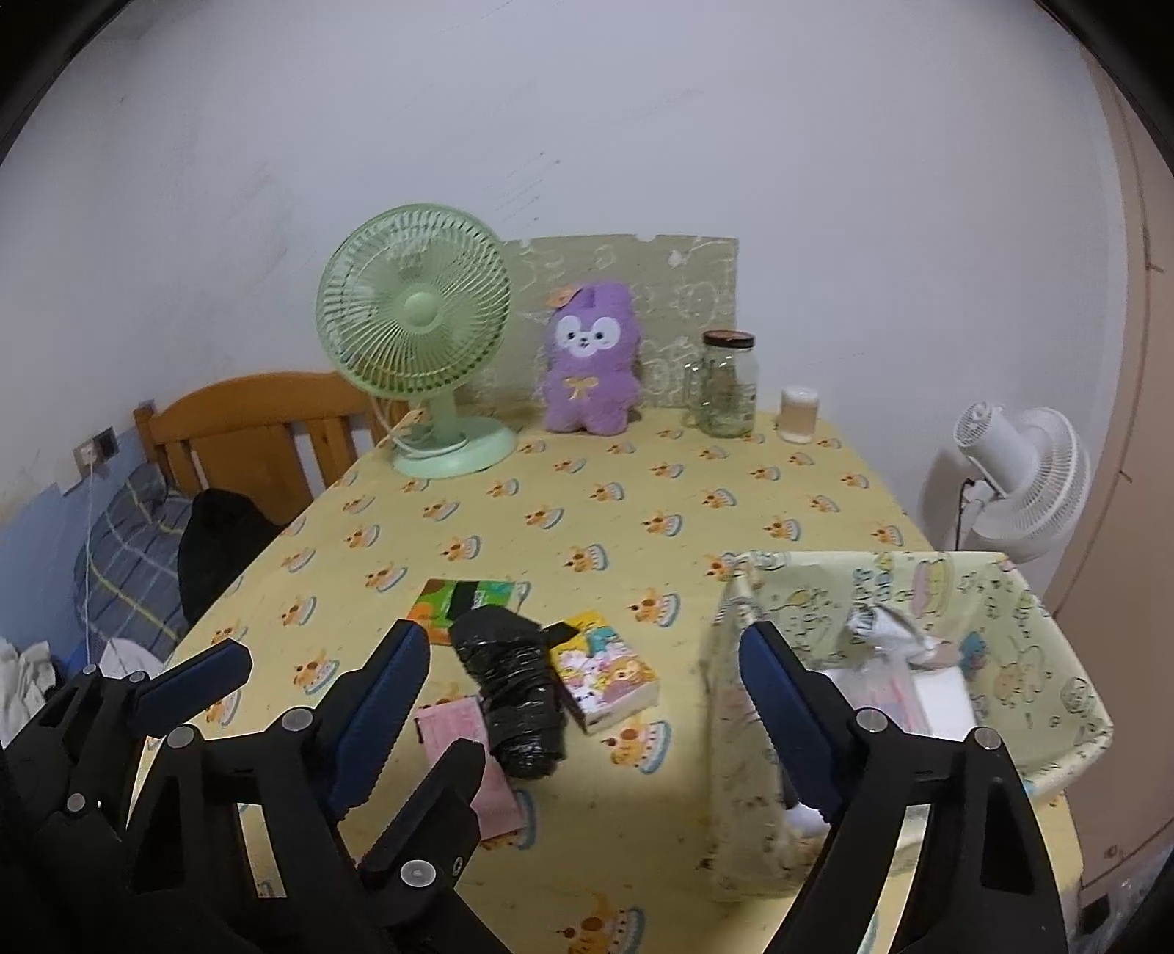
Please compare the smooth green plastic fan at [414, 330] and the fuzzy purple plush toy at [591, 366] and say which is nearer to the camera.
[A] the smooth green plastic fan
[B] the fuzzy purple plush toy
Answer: [A] the smooth green plastic fan
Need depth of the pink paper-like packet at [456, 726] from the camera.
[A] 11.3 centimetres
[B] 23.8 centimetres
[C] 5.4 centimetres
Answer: [B] 23.8 centimetres
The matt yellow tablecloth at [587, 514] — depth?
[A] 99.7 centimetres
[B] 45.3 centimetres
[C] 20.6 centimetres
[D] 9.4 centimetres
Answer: [B] 45.3 centimetres
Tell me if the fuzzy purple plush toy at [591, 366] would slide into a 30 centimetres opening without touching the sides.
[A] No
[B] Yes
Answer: [B] Yes
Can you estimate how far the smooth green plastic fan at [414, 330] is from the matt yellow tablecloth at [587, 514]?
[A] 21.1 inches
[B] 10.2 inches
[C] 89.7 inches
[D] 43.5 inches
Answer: [B] 10.2 inches
